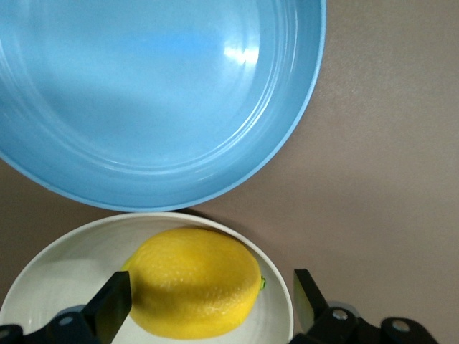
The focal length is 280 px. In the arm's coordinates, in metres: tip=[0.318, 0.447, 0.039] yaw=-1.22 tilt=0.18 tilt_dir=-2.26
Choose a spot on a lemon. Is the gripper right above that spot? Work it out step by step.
Lemon: at (196, 279)
Where the gripper would land: (213, 274)
Gap right in the picture ≈ -0.008 m
Gap up in the picture ≈ 0.006 m
Picture right, in the arm's axes = (cos(yaw), sin(yaw)) = (cos(-1.22), sin(-1.22)) = (0.344, -0.939)
Picture up, in the arm's axes = (-sin(yaw), cos(yaw)) = (0.939, 0.344)
Move = gap right · picture right + gap up · picture up = -0.008 · (0.344, -0.939) + 0.006 · (0.939, 0.344) = (0.003, 0.010) m
New position = tip + move = (0.318, 0.447) + (0.003, 0.010) = (0.321, 0.457) m
Distance to move = √(0.003² + 0.010²) = 0.010 m
Lined up (within 0.02 m)? 0.010 < 0.02, so yes
